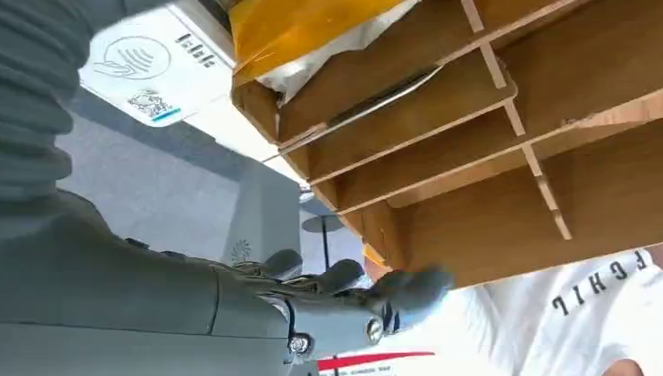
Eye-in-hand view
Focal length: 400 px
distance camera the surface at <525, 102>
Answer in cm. It's 17.7cm away.
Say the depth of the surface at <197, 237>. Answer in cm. Around 261.3cm.
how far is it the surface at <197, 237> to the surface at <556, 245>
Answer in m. Roughly 2.616m in a straight line.
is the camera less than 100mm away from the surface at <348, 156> no
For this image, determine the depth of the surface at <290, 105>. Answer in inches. I'd estimate 7.7in.
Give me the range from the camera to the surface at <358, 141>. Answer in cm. It's about 19.6cm away.
